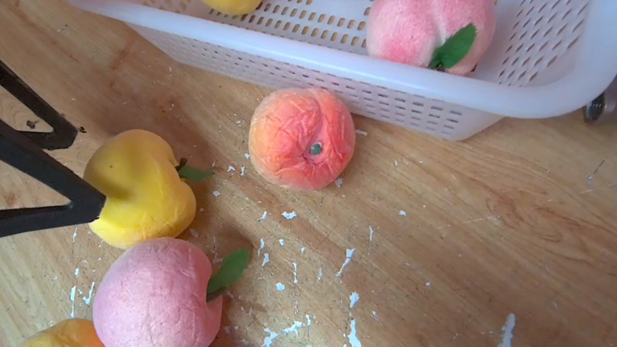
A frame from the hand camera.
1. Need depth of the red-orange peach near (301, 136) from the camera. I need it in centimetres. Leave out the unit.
22.0
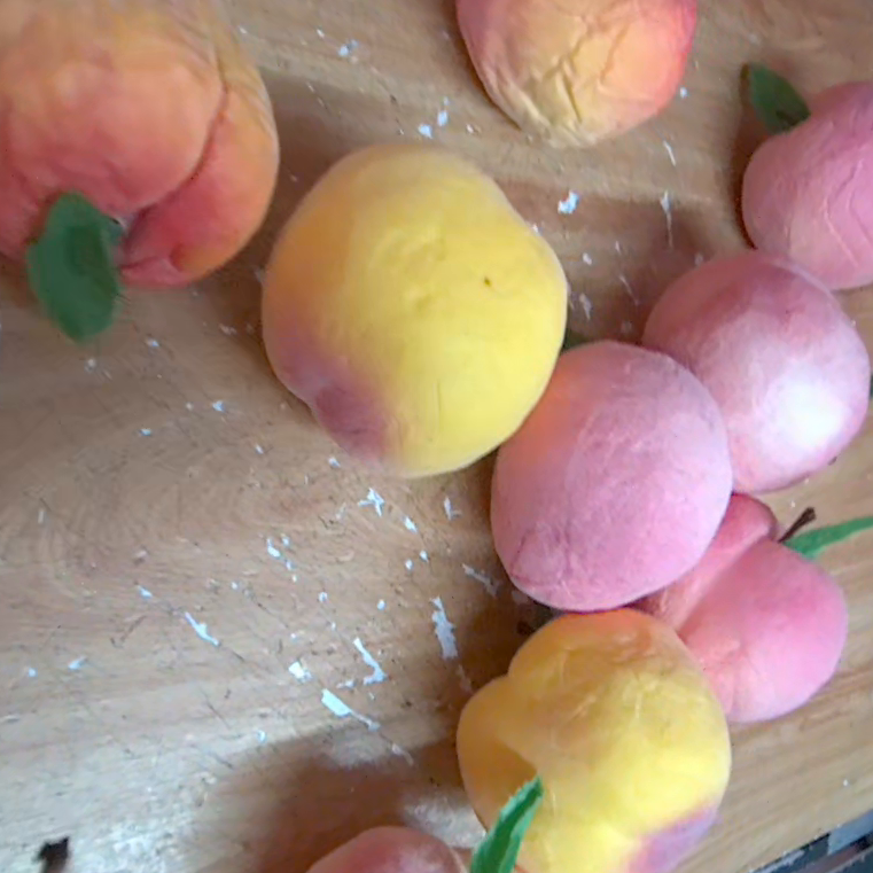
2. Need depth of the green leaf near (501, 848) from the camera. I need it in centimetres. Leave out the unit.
20.1
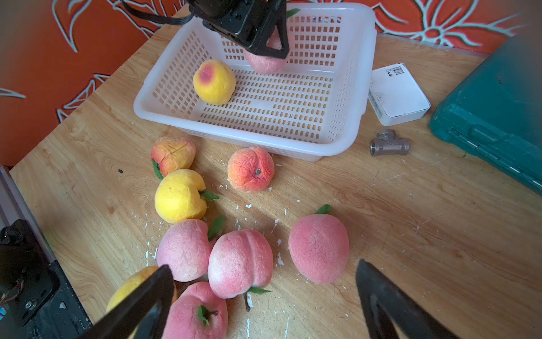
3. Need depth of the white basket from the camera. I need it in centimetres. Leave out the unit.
36.8
